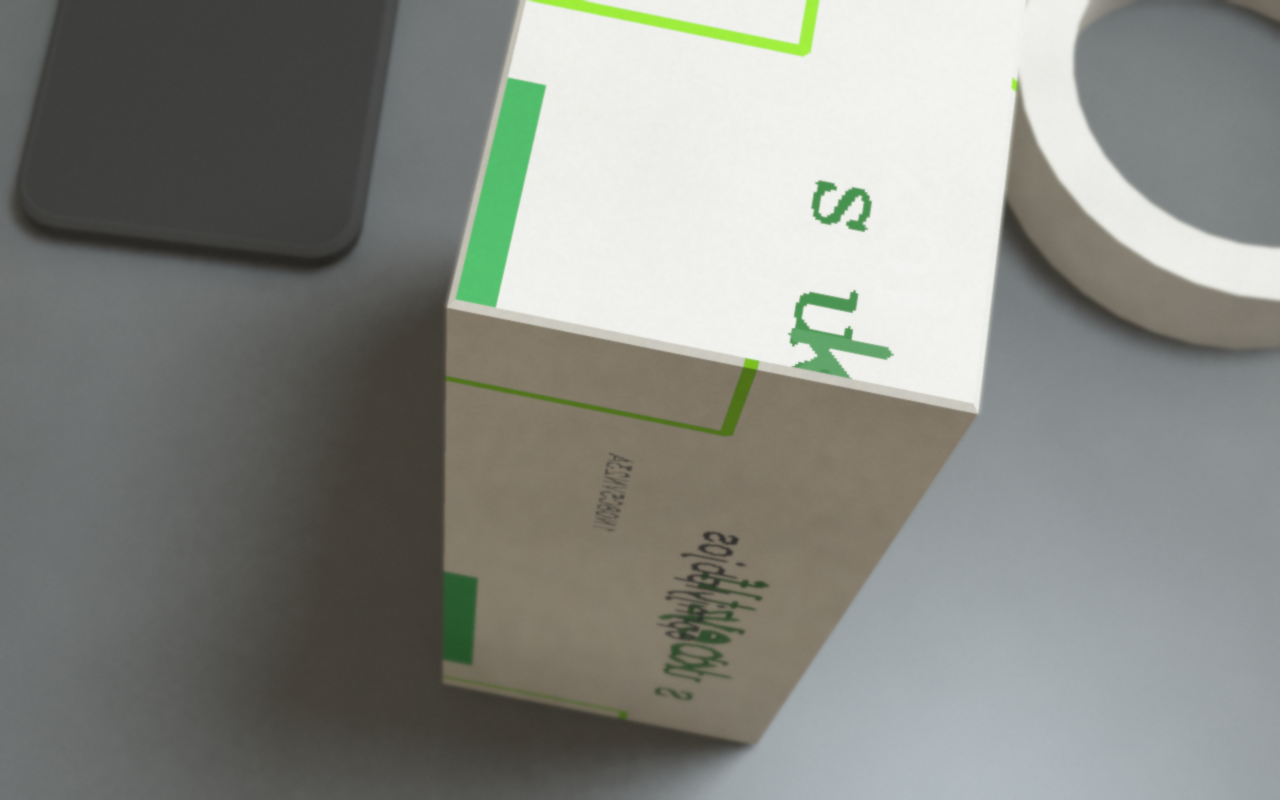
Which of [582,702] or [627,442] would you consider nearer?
[627,442]

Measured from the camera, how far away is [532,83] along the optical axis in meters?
0.230

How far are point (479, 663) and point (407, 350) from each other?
0.243 feet

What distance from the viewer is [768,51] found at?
235 millimetres

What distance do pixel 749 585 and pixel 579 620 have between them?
0.041m

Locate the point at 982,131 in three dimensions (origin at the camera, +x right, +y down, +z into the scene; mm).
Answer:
(40, -32, 233)

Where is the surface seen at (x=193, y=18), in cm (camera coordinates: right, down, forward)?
(-9.3, -7.9, 41.3)

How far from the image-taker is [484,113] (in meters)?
0.420

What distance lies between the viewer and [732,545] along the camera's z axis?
274 millimetres

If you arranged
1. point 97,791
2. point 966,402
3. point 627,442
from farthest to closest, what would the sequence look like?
point 97,791, point 627,442, point 966,402

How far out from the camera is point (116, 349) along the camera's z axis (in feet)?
1.287

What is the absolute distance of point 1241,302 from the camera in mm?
396

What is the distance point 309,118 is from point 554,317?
20.2 cm

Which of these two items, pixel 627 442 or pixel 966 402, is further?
pixel 627 442

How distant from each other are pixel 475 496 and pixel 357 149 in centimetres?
15.0

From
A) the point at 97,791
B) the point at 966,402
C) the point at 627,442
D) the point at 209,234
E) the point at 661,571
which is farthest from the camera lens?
the point at 209,234

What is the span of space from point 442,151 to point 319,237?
0.036 meters

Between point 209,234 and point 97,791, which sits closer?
point 97,791

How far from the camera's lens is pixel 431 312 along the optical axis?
40.2cm

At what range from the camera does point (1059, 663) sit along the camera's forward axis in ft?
1.266

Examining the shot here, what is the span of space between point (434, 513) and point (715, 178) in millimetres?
172

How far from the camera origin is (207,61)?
410 mm

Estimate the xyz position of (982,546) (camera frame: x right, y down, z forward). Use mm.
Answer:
(68, 29, 394)
